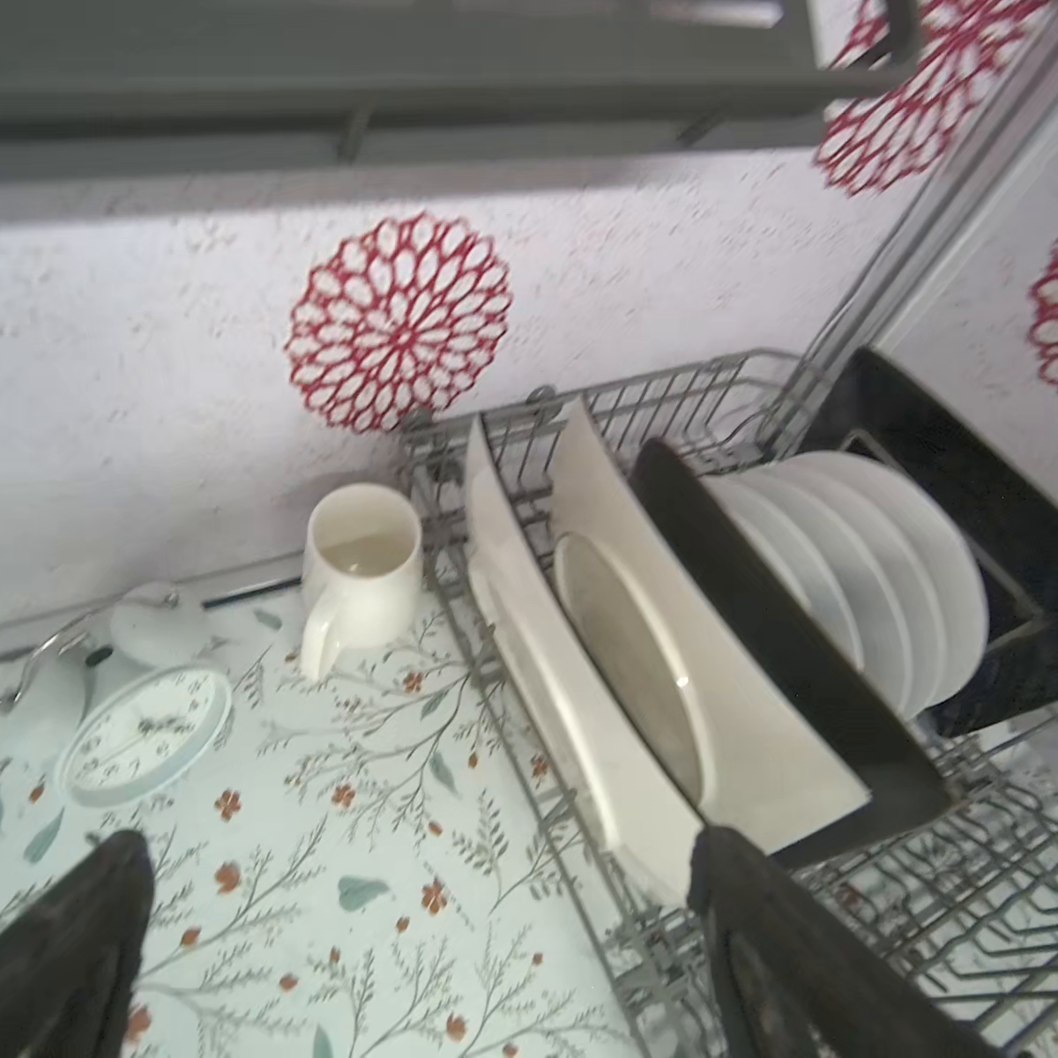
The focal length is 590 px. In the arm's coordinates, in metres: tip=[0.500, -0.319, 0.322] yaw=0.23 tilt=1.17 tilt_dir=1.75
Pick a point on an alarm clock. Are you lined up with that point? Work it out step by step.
Alarm clock: at (113, 711)
Going straight down, the gripper lands at: (378, 998)
Offset right in the image ≈ -0.142 m
Offset up in the image ≈ 0.102 m
Image right, in the arm's axes = (cos(yaw), sin(yaw)) = (cos(0.23), sin(0.23)) = (0.974, 0.228)
Image up, in the arm's axes = (-sin(yaw), cos(yaw)) = (-0.228, 0.974)
Move = offset right · image right + offset up · image up = -0.142 · (0.974, 0.228) + 0.102 · (-0.228, 0.974) = (-0.162, 0.067) m
New position = tip + move = (0.500, -0.319) + (-0.162, 0.067) = (0.338, -0.252) m
Distance to move = √((-0.162)² + 0.067²) = 0.175 m
Lined up (within 0.02 m)? 0.175 ≥ 0.02, so no
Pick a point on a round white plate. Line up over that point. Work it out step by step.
Round white plate: at (935, 538)
Going straight down, the gripper lands at: (378, 998)
Offset right in the image ≈ 0.306 m
Offset up in the image ≈ 0.193 m
Image right, in the arm's axes = (cos(yaw), sin(yaw)) = (cos(0.23), sin(0.23)) = (0.974, 0.228)
Image up, in the arm's axes = (-sin(yaw), cos(yaw)) = (-0.228, 0.974)
Move = offset right · image right + offset up · image up = 0.306 · (0.974, 0.228) + 0.193 · (-0.228, 0.974) = (0.254, 0.258) m
New position = tip + move = (0.500, -0.319) + (0.254, 0.258) = (0.754, -0.061) m
Distance to move = √(0.254² + 0.258²) = 0.362 m
Already lined up (within 0.02 m)? 0.362 ≥ 0.02, so no
